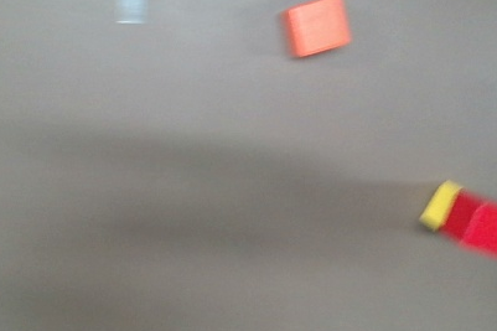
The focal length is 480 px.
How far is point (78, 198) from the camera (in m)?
0.555
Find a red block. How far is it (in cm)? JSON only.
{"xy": [486, 226], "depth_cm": 48.9}
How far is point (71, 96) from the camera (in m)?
0.525
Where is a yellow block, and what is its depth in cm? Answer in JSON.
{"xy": [433, 217], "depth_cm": 55.8}
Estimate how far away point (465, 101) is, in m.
0.541
